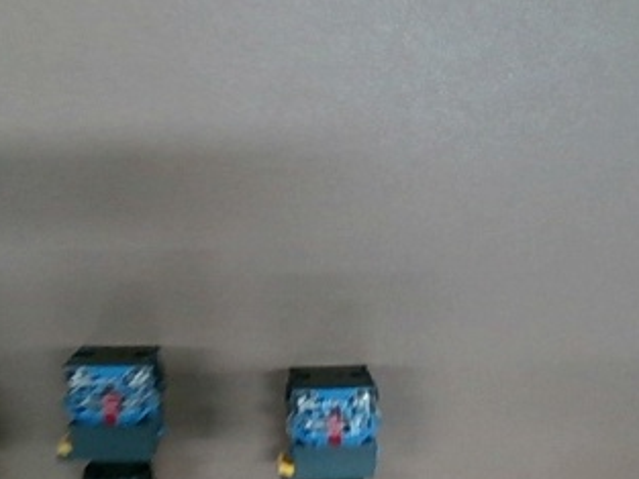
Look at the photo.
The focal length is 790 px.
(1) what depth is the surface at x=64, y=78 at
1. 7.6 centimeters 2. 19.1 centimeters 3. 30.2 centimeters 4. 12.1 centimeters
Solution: 3.
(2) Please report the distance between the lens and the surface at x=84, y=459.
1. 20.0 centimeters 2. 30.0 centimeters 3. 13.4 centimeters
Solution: 2.
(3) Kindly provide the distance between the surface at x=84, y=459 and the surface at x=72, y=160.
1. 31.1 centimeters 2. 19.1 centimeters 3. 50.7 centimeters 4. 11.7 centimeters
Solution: 4.
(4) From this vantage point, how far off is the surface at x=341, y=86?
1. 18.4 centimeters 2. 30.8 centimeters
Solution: 2.
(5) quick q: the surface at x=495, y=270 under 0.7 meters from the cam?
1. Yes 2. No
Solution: 1.
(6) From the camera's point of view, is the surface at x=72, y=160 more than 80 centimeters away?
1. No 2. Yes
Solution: 1.
